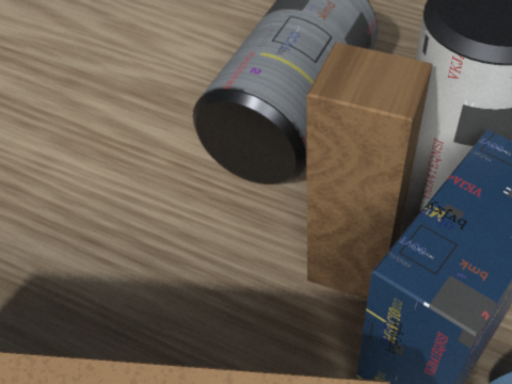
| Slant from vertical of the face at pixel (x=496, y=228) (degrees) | 90 |
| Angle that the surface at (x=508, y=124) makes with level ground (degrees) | 90 |
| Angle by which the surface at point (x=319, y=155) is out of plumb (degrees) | 0 |
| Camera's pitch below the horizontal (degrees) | 50 |
